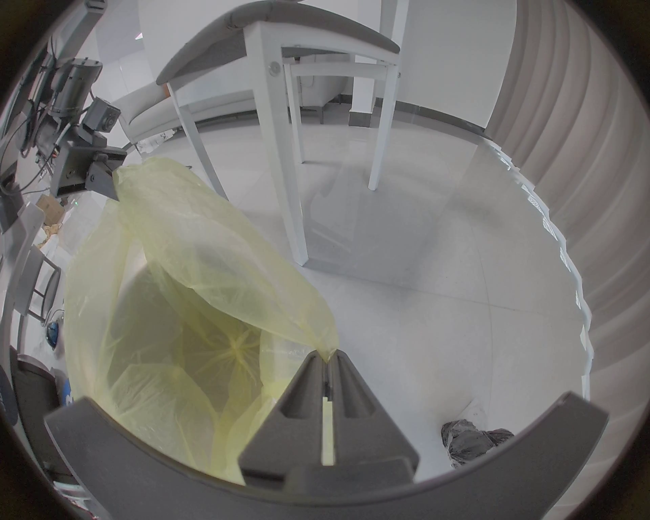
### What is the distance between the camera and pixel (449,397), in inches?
9.6 in

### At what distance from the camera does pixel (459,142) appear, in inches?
36.2 in

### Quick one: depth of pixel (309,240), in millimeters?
454 mm

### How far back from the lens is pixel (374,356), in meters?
0.304 m

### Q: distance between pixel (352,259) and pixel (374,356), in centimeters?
22.1 cm

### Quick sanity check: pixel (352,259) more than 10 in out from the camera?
yes

